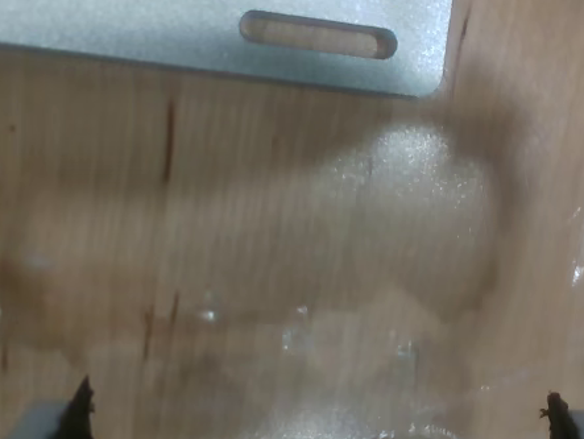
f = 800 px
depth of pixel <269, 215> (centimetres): 16.7
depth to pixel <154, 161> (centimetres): 16.3
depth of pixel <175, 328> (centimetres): 16.8
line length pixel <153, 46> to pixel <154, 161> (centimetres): 2.3
